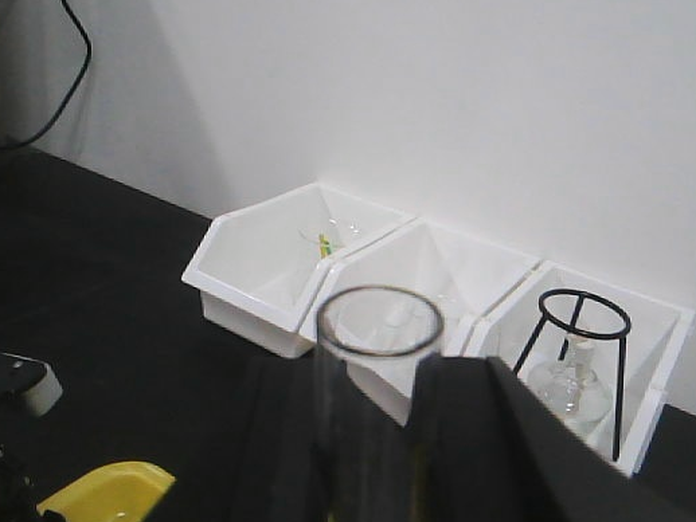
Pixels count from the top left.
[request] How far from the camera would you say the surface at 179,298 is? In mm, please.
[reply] 793mm.
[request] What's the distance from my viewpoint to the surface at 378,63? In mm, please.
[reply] 769mm.
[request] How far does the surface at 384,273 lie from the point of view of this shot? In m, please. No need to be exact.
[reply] 0.74m.
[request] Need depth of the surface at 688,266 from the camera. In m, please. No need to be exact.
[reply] 0.65m.
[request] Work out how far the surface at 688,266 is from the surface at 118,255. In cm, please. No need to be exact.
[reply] 67cm.
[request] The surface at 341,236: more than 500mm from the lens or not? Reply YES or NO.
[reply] YES.
